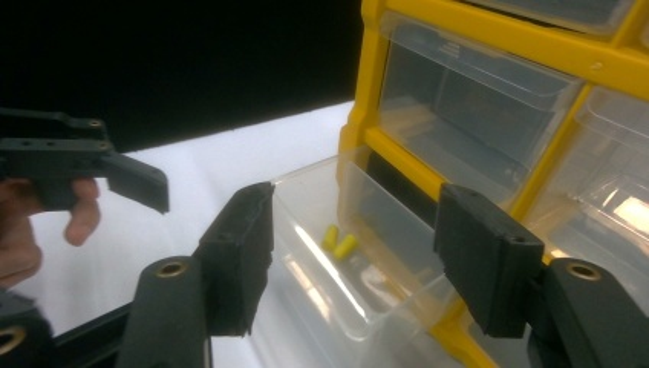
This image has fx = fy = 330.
Guess how far the surface at (189, 105) is from the lens.
42.6 cm
Need depth of the surface at (617, 101) from the camera.
12.0 cm
Need depth of the surface at (332, 26) from the camera.
45.9 cm
